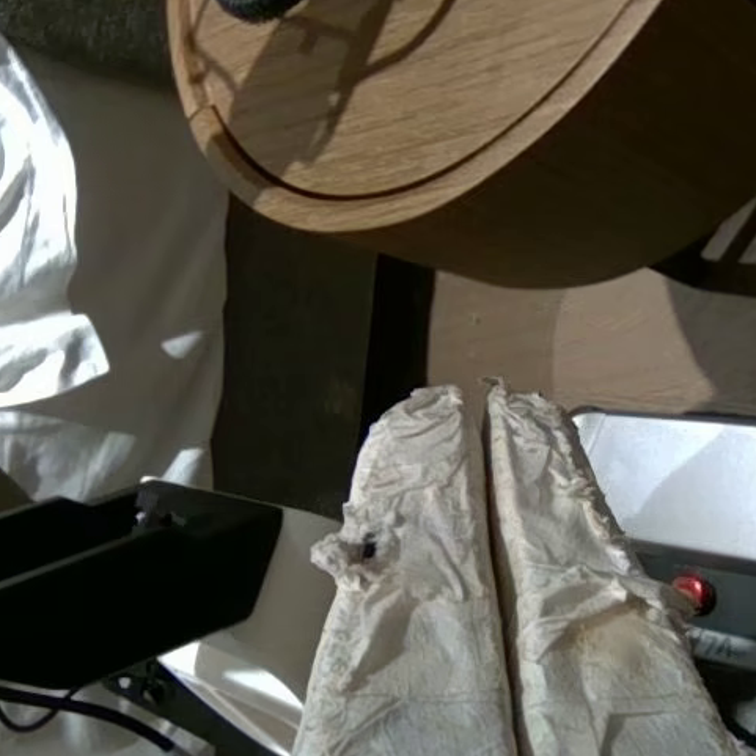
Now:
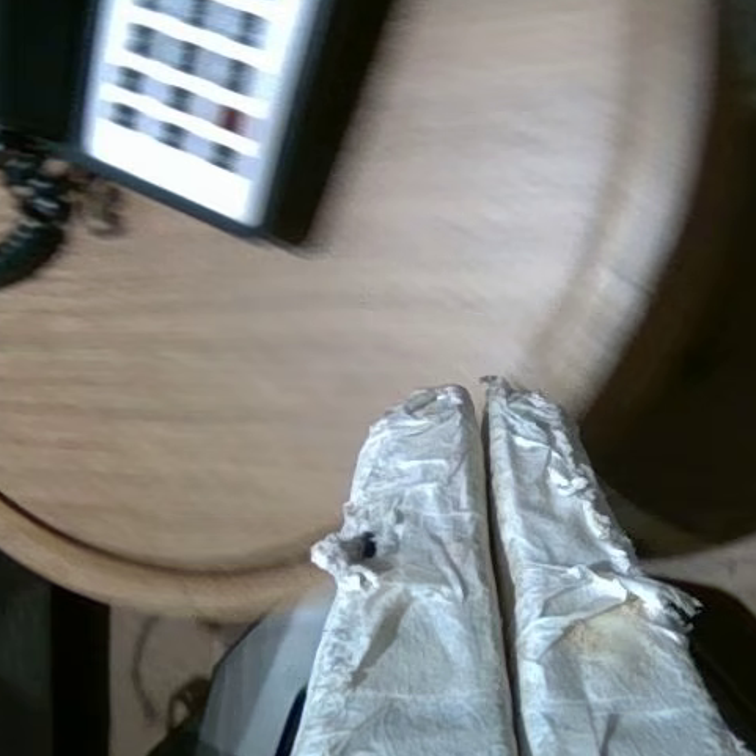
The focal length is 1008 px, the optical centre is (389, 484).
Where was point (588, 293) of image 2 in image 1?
out of view
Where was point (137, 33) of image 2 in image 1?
out of view
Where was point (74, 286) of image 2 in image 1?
out of view
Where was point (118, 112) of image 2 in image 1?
out of view
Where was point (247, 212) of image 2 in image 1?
out of view
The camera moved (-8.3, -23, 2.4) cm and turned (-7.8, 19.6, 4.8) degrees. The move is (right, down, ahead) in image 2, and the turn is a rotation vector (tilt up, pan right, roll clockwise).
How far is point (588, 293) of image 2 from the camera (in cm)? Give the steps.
In image 1: out of view, so can't triangulate
Depth ≈ 28.9 cm
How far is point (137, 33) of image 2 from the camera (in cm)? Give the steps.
In image 1: out of view, so can't triangulate
Depth ≈ 30.7 cm
